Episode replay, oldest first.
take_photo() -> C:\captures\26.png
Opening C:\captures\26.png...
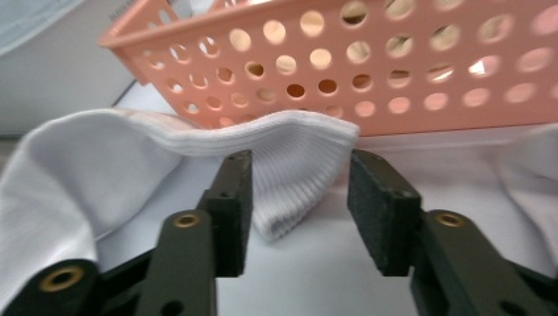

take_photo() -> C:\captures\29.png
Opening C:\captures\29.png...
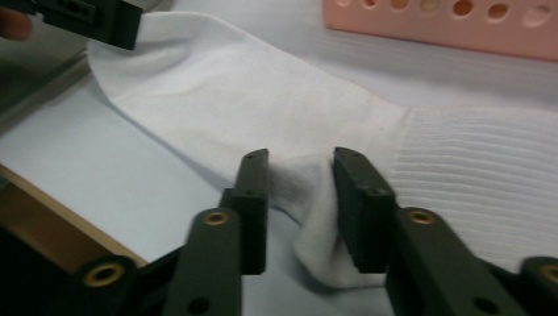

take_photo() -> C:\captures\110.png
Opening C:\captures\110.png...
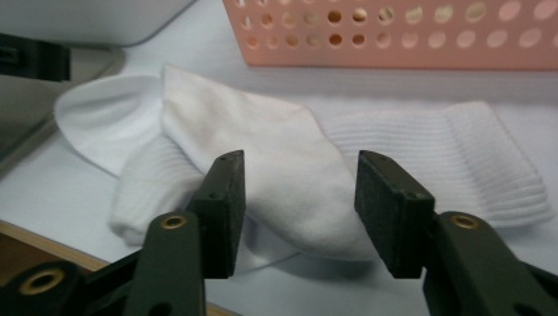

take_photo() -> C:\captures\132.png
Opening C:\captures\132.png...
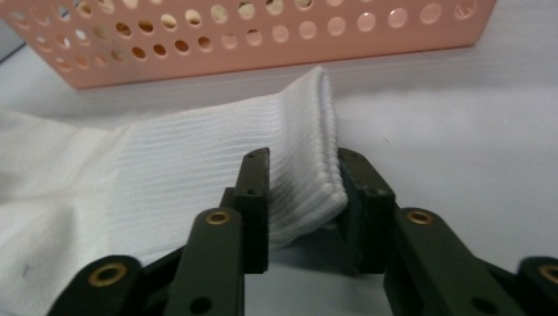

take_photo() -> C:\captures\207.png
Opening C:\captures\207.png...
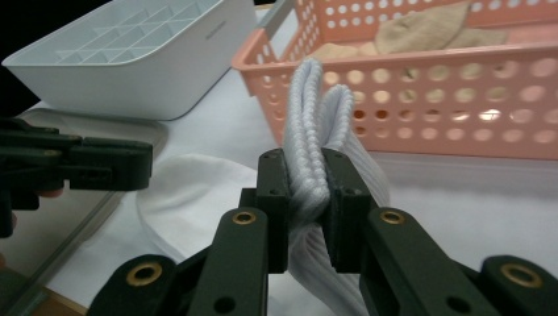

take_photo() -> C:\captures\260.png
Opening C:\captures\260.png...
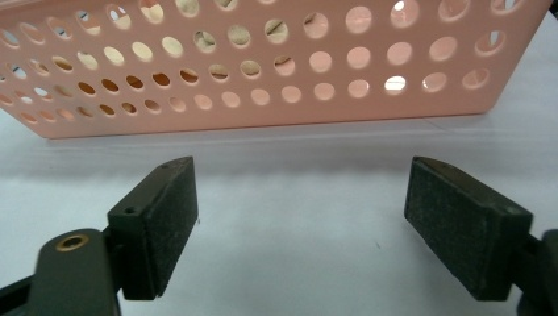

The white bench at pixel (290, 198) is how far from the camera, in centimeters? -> 12.3 centimetres.
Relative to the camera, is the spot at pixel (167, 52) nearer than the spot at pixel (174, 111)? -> Yes.
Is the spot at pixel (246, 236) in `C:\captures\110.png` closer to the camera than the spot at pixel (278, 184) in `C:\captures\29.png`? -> No.
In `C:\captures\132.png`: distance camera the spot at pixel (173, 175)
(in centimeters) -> 11.2 centimetres.
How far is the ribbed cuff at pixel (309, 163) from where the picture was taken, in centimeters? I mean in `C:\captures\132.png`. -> 8.8 centimetres.
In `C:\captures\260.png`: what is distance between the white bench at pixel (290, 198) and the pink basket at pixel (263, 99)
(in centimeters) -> 4.9 centimetres.
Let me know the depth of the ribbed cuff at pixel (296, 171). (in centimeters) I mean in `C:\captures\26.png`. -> 11.7 centimetres.
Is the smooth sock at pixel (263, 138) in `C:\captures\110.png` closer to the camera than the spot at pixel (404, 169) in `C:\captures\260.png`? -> No.
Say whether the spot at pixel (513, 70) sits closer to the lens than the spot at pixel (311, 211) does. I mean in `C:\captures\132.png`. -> No.
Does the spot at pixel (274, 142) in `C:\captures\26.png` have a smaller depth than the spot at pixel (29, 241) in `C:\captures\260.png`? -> Yes.
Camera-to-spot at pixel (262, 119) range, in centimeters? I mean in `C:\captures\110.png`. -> 16.6 centimetres.
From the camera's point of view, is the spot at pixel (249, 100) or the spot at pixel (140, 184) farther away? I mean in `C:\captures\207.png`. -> The spot at pixel (249, 100).
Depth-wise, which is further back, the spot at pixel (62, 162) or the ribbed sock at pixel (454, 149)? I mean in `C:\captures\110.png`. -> The spot at pixel (62, 162).
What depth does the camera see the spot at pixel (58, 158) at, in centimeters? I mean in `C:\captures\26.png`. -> 12.7 centimetres.
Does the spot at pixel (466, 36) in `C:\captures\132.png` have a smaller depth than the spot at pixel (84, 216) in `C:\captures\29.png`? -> No.
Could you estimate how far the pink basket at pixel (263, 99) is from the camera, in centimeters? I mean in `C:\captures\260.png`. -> 13.7 centimetres.
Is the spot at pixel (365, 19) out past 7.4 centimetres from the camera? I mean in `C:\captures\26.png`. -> Yes.
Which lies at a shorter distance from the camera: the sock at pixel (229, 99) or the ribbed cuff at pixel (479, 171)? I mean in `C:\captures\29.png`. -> The ribbed cuff.
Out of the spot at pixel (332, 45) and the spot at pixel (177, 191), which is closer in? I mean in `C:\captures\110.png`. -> The spot at pixel (177, 191).
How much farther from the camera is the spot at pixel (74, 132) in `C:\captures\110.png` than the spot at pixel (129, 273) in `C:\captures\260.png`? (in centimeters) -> 12.8 centimetres.
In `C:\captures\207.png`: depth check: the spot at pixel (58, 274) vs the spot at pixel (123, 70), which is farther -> The spot at pixel (123, 70).
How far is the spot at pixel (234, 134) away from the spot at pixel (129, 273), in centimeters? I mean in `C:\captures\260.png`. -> 9.9 centimetres.
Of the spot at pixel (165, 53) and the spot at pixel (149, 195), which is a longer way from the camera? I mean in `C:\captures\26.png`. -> The spot at pixel (149, 195).
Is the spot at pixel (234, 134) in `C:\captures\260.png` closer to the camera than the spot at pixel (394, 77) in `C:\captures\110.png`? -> Yes.
